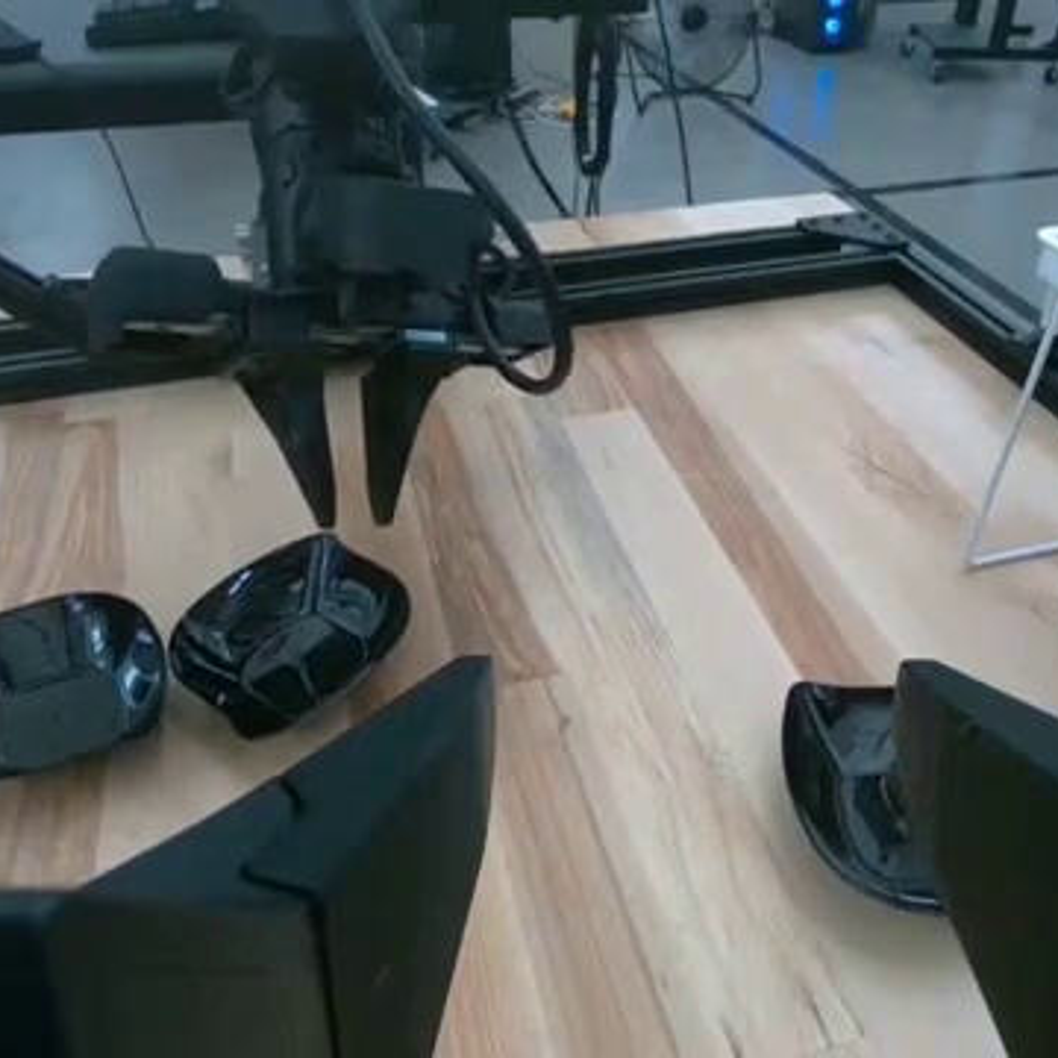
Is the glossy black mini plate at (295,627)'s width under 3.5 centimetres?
no
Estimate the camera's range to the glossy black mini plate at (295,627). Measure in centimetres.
37.0 centimetres
